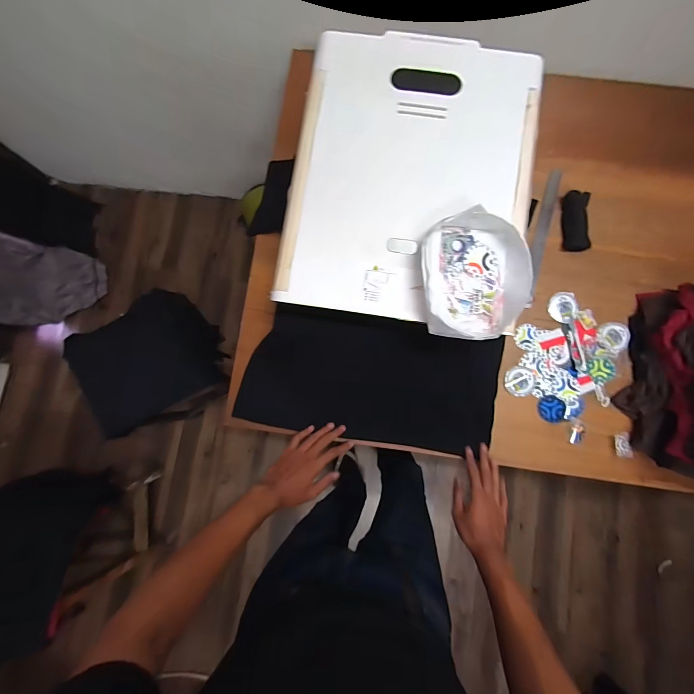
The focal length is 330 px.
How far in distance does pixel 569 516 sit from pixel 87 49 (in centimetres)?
286.4

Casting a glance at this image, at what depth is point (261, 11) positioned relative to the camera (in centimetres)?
181.1

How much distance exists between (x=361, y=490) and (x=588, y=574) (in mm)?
983

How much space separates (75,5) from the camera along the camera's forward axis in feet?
4.334

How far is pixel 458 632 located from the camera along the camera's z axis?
1304 mm

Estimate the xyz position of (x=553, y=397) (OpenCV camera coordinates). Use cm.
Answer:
(41.8, 10.2, 66.1)

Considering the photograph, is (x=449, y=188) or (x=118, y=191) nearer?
(x=449, y=188)

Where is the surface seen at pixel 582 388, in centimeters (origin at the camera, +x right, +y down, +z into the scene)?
(47.7, 8.5, 66.3)

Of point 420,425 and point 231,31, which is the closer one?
point 420,425

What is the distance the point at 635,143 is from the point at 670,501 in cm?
143.8

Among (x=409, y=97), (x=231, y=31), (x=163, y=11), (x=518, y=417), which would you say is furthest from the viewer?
(x=231, y=31)

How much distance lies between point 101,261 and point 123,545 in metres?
1.328

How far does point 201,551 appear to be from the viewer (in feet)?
1.346

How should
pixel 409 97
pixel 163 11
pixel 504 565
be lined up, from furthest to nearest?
pixel 163 11, pixel 409 97, pixel 504 565

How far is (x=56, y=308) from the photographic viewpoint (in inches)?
58.51

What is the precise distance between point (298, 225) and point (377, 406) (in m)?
0.420

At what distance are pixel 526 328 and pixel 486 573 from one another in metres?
0.457

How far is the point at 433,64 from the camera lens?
1.889ft

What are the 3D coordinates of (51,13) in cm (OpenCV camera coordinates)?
(-115.5, -130.7, 128.0)

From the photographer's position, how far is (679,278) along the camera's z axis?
100.3 centimetres

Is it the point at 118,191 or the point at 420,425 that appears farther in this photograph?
the point at 118,191

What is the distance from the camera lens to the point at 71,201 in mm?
1590

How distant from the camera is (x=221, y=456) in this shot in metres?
1.431
